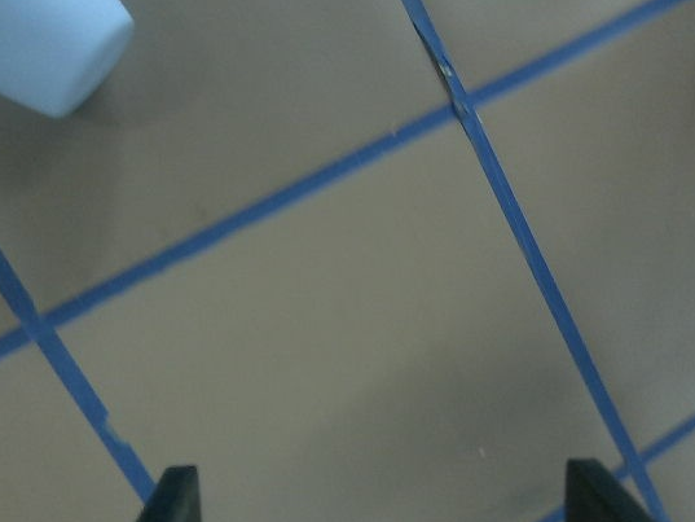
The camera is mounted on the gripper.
Prompt: If I'm looking through this camera, how far away is point (630, 266)? Spell it out.
Response: Three hundred fifty-seven millimetres

Prompt: Checking: how far is point (127, 341) from point (275, 91)? Spell it out.
Response: One hundred forty-three millimetres

Prompt: What's the depth to point (158, 367)? Spell it out.
Response: Two hundred ninety-eight millimetres

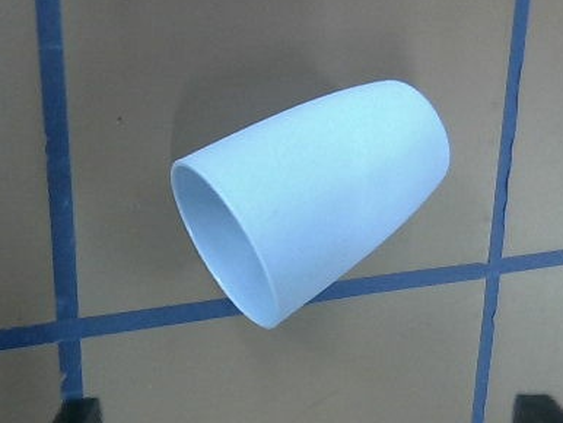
Prompt: If I'm looking through this camera, how far away is point (550, 63)? Spell it out.
Response: Three hundred fifty-two millimetres

Prompt: Checking: how far is point (334, 76) from point (72, 127)? Spell it out.
Response: One hundred thirteen millimetres

Prompt: What's the depth to point (334, 76)? Spell it out.
Response: Two hundred ninety-three millimetres

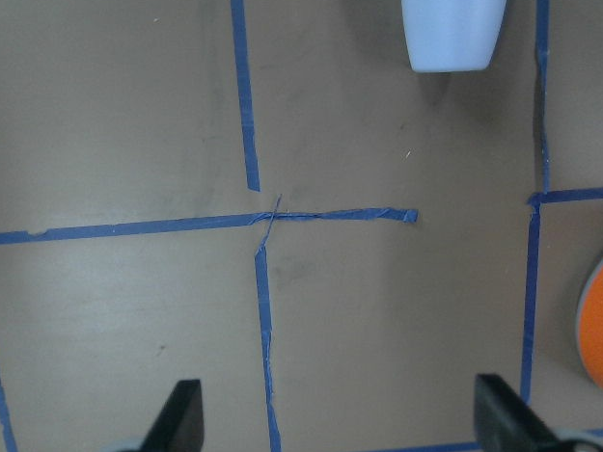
Prompt: If I'm looking through this camera, how far away is point (463, 182)? Spell it out.
Response: Three hundred seventy-six millimetres

Prompt: Checking: how far is point (246, 277) from point (463, 182)? Spell it out.
Response: Two hundred two millimetres

Prompt: What's the depth to point (343, 305)? Spell it out.
Response: Three hundred ninety-eight millimetres

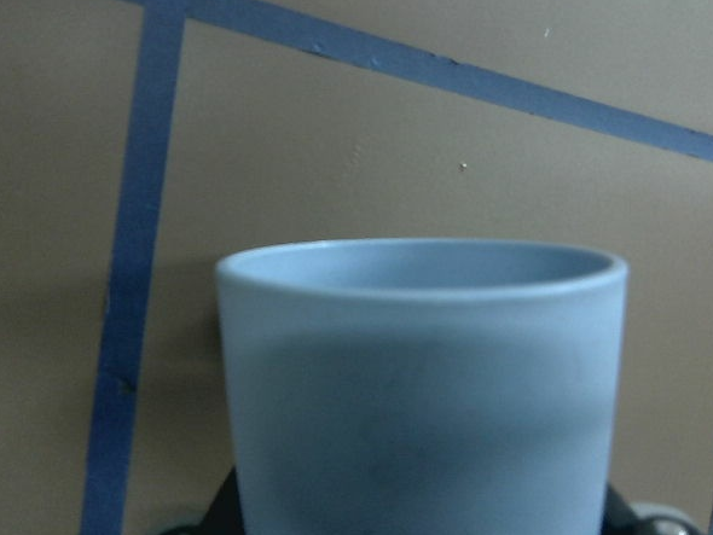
Prompt: If I'm looking through this camera, how far away is point (424, 75)? Spell it out.
Response: One hundred fifty-nine millimetres

Prompt: Checking: how far is point (371, 54) from point (424, 75)? Spell it out.
Response: Seventeen millimetres

Prompt: What's the depth to point (506, 492)? Spell it out.
Response: One hundred twenty millimetres

